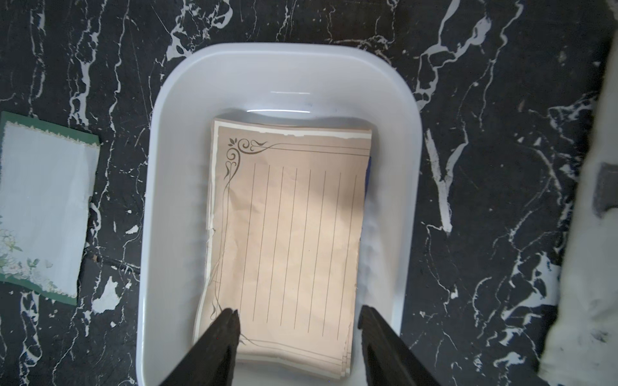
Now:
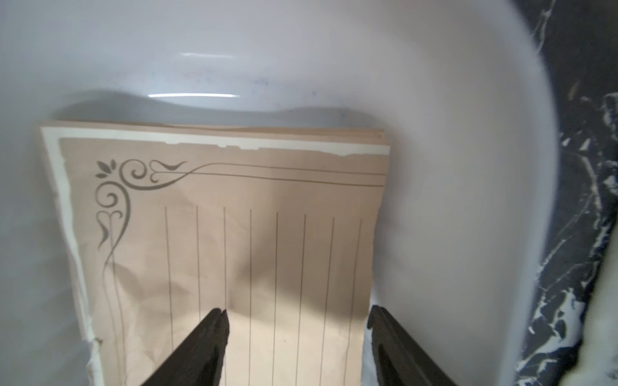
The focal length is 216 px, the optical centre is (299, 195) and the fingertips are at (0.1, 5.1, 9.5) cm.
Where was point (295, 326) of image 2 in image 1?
[316, 234]
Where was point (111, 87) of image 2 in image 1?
[239, 106]
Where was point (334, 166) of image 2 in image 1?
[341, 144]
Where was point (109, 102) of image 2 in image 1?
[237, 113]
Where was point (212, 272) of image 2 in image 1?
[272, 202]
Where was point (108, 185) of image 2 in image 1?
[232, 149]
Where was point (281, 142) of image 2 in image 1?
[315, 132]
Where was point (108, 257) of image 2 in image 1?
[227, 184]
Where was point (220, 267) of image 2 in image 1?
[277, 200]
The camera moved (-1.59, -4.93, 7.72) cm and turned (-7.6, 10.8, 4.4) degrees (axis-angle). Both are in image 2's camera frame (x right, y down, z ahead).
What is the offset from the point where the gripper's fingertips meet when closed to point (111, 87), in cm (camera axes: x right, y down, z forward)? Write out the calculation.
In image 1: (239, 106)
Lens distortion: small
Corrected for the turn = (239, 106) rotated by (7.6, -10.8, -4.4) degrees = (177, 69)
Shift in x = 177 - 111 = 66 px
Pixels from centre = 177 - 299 = -122 px
Depth = (focal length * move right - pixels from centre * move ahead) / shift = (216 * (-1.59) - (-122) * 7.72) / 66 = (-343.44 - (-941.84)) / 66 = 598.4 / 66 = 9.1 cm
Right of the camera: about -7.9 cm
Down from the camera: about -4.3 cm
Offset = (right, down, depth) - fingertips = (-7.9, -4.3, 9.1) - (0.1, 5.1, 9.5) = (-8.0, -9.4, -0.4) cm
Between the fingers? no
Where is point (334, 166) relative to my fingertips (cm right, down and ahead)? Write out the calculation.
In image 1: (341, 144)
Lens distortion: small, but non-square pixels can throw off triangulation
Estimated depth: about 9.1 cm
Right of the camera = (x - centre x) * depth / focal length = (334 - 299) * 9.1 / 216 = 1.5 cm
Down from the camera = (y - centre y) * depth / focal length = (166 - 195) * 9.1 / 216 = -1.2 cm
Offset = (right, down, depth) - fingertips = (1.5, -1.2, 9.1) - (0.1, 5.1, 9.5) = (1.4, -6.3, -0.4) cm
Between the fingers? no
